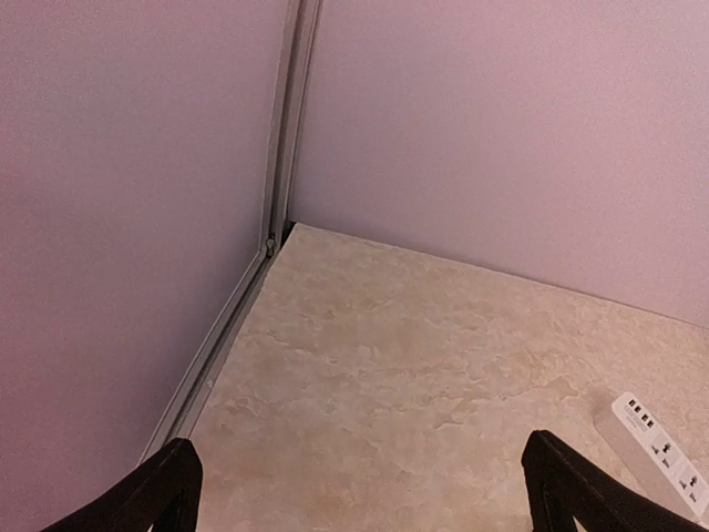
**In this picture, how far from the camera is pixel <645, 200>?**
About 16.6 inches

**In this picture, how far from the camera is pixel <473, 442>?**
About 11.6 inches

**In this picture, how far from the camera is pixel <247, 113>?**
About 13.4 inches

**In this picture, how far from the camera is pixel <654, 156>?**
About 15.2 inches

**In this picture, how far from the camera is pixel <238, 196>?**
About 15.2 inches

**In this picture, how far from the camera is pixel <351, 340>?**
About 14.3 inches

